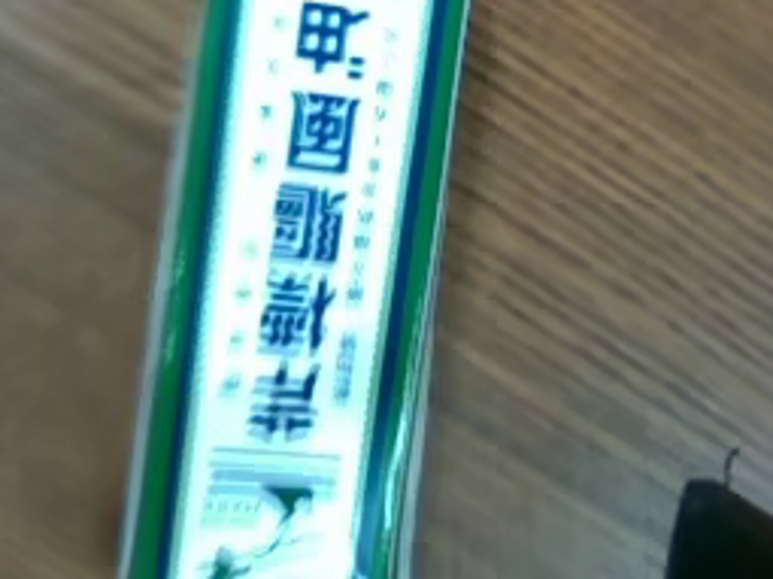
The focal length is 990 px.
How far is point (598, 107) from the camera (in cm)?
15.2
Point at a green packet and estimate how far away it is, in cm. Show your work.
Pixel: (286, 377)
Opposite edges: (158, 266), (432, 295)
Size in pixels = sqrt((432 - 158)^2 + (295 - 266)^2) = 276 px
Actual size: about 3.4 cm
Distance = focal length * actual size / size in pixels = 990 * 3.4 / 276 = 12.2 cm
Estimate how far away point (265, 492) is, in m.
0.121
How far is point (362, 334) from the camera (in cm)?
12.2
